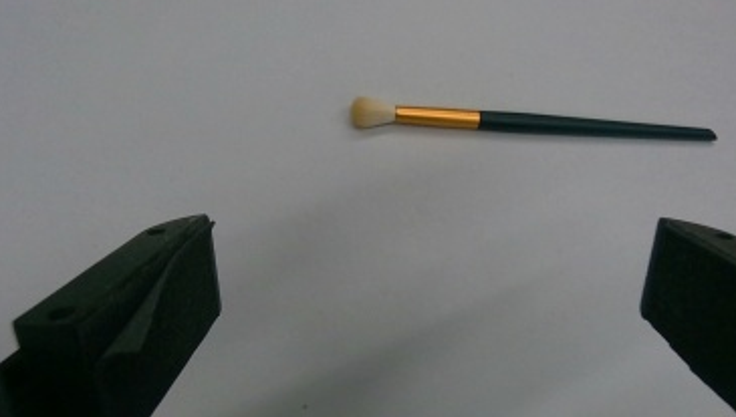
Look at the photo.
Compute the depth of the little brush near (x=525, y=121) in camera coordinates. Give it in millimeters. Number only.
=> 185
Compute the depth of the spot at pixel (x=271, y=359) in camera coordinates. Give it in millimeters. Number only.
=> 146
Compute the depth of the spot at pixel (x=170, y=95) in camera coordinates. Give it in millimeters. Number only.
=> 186
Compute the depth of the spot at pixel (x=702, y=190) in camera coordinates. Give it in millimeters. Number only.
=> 180
